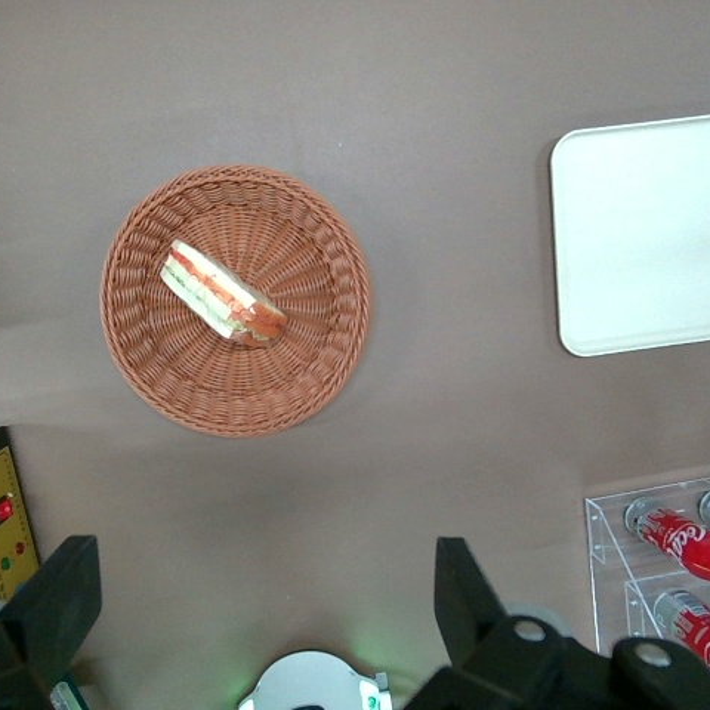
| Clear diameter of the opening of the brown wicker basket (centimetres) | 27.6 |
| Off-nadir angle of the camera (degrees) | 11 |
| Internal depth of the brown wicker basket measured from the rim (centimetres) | 4.3 |
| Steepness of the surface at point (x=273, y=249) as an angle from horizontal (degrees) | 0 |
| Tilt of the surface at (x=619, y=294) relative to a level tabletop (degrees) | 0 |
